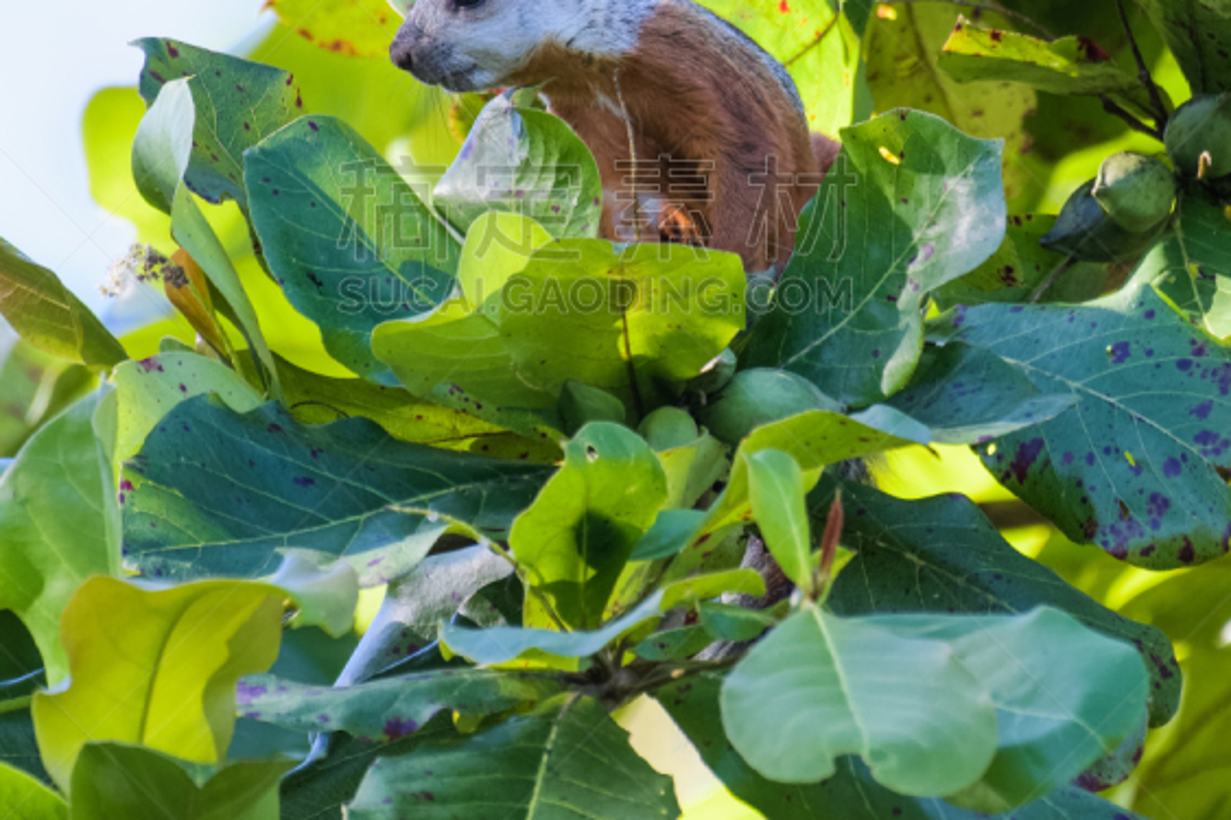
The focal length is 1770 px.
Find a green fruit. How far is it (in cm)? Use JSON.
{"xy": [759, 403], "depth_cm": 58.5}
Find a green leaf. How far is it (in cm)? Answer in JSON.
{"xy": [302, 495], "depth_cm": 58.7}
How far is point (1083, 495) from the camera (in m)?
0.618
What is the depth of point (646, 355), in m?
0.599
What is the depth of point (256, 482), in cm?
58.2
